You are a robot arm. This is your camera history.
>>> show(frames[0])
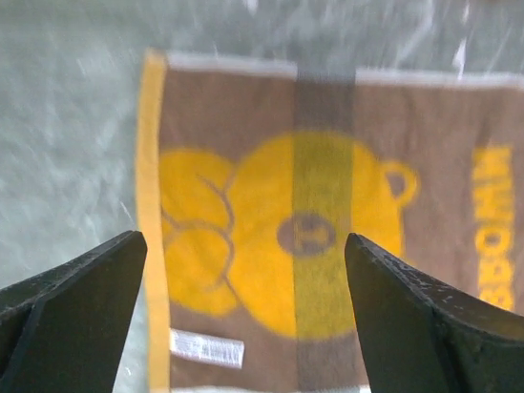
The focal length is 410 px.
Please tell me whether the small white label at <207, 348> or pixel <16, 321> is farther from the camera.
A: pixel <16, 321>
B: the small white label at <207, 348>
B

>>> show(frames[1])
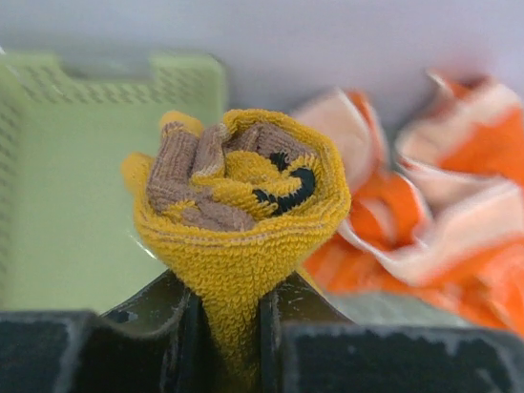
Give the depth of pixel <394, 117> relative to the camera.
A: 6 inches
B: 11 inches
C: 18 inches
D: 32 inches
C

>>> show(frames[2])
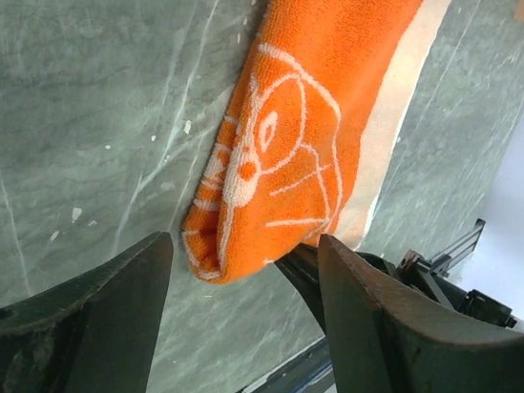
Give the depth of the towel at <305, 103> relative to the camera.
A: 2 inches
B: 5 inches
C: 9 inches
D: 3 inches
C

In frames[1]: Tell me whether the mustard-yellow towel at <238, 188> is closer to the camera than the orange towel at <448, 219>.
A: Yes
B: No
A

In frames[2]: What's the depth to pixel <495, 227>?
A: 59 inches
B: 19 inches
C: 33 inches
C

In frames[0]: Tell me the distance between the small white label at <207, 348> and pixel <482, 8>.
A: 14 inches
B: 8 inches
A

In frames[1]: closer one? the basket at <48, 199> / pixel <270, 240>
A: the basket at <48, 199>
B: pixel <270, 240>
B

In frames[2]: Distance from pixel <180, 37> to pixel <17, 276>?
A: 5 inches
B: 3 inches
A

